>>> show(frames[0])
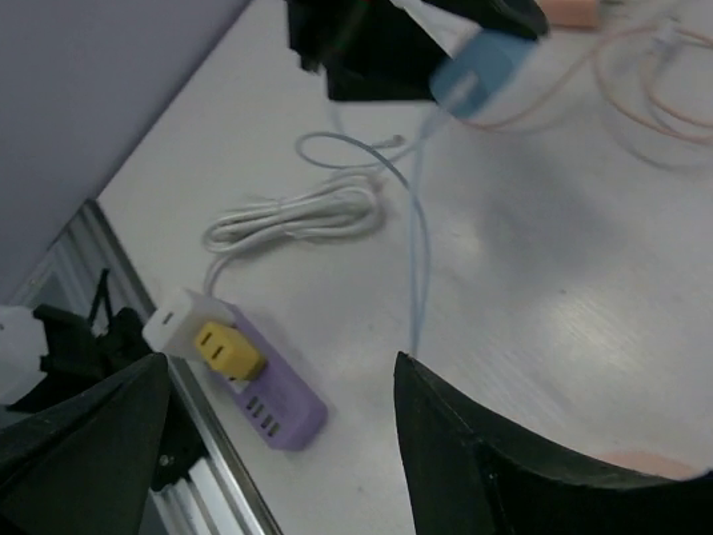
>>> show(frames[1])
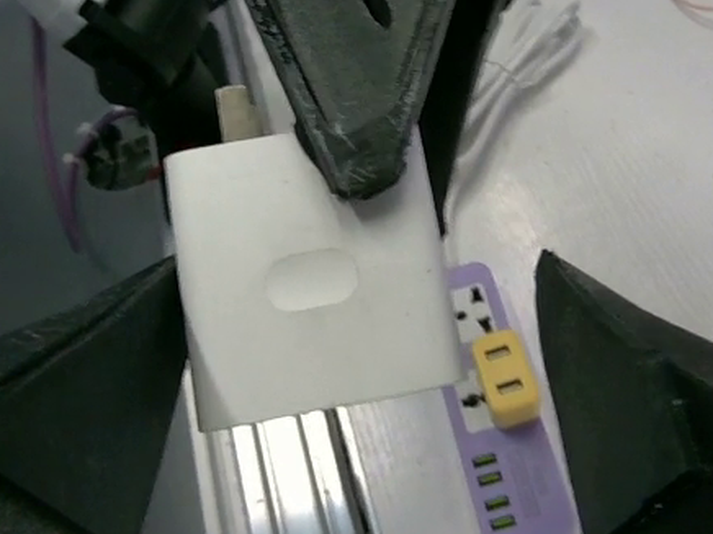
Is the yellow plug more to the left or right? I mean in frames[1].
right

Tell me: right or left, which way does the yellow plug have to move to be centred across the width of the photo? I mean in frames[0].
right

